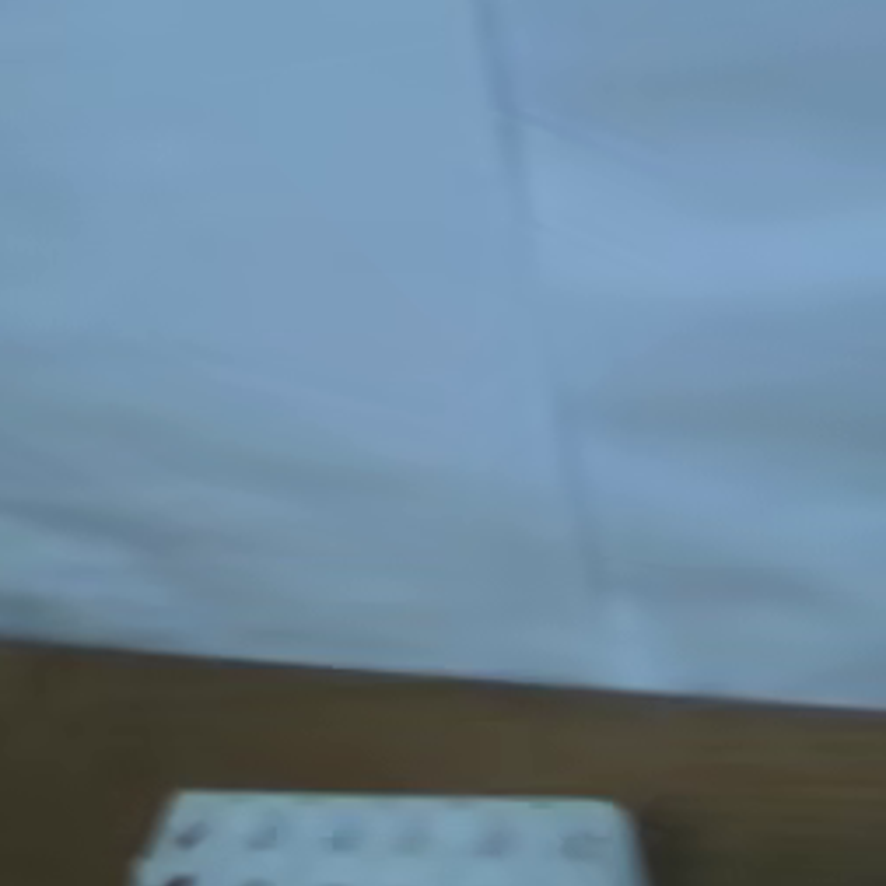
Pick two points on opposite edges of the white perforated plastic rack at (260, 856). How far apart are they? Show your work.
True size ≈ 18.4 cm
Edges: (145, 856), (639, 856)
Size in the image = 639 − 145 = 494 px
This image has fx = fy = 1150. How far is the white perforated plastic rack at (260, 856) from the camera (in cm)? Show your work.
Distance from the camera = focal length × true size / size in the image = 1150 × 18.4 / 494 = 42.8 cm
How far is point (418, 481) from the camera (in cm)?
51.5
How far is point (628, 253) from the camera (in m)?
0.424
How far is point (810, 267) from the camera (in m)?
0.405
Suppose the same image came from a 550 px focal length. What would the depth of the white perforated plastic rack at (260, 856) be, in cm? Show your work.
Distance from the camera = focal length × true size / size in the image = 550 × 18.4 / 494 = 20.5 cm
